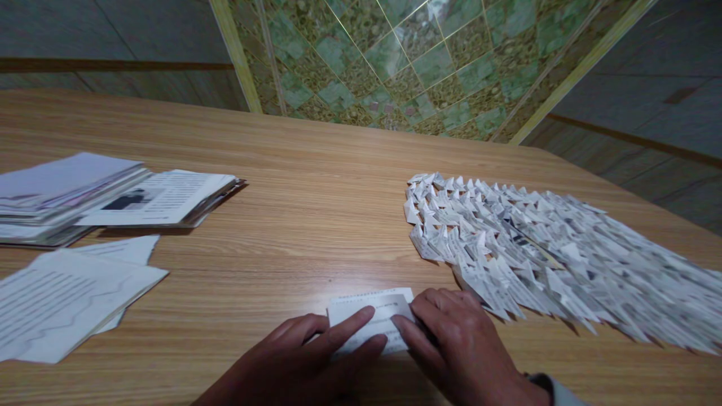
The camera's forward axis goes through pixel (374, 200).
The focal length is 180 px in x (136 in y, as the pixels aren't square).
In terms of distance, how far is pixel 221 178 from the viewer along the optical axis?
0.323 m

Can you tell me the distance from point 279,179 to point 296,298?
32.5 cm

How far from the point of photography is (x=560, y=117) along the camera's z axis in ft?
5.523

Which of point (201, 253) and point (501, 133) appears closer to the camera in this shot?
point (201, 253)

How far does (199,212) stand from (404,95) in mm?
2106

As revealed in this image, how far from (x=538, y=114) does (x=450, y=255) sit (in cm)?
259.7

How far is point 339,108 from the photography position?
186.0cm

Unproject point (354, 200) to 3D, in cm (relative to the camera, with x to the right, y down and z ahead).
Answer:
(-4.3, 0.0, 38.0)

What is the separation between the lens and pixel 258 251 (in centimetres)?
25.7

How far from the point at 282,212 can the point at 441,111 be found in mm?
2193

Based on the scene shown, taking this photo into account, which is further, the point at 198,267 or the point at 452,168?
the point at 452,168

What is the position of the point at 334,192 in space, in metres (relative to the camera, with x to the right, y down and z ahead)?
(-0.090, -0.025, 0.397)

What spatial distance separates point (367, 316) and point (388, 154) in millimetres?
578

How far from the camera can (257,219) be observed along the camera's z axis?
1.002 feet

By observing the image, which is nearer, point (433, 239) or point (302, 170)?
point (433, 239)

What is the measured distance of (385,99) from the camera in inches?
70.33

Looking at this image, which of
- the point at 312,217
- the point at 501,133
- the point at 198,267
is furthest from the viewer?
the point at 501,133

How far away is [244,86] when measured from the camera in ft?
5.453

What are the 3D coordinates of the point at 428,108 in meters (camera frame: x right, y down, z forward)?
(0.564, -1.283, 1.864)

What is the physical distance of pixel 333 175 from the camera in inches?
17.89

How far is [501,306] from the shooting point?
0.222 m

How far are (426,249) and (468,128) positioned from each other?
7.821ft

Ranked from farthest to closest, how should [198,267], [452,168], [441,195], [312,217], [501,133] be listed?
[501,133] → [452,168] → [441,195] → [312,217] → [198,267]
